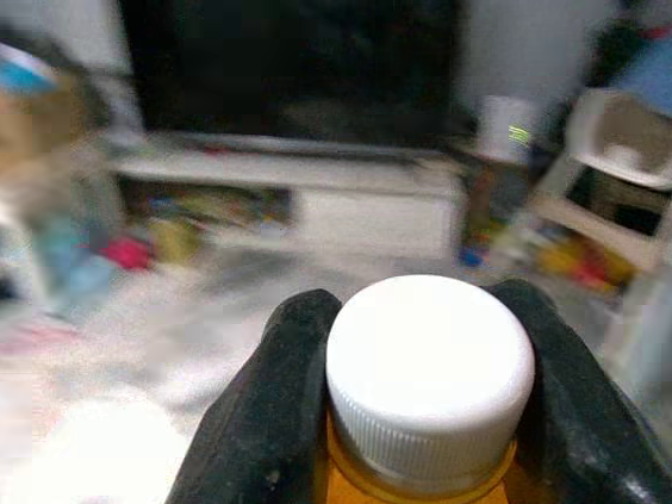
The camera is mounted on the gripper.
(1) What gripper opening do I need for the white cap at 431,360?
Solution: 3 centimetres
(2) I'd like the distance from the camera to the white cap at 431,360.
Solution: 6 centimetres
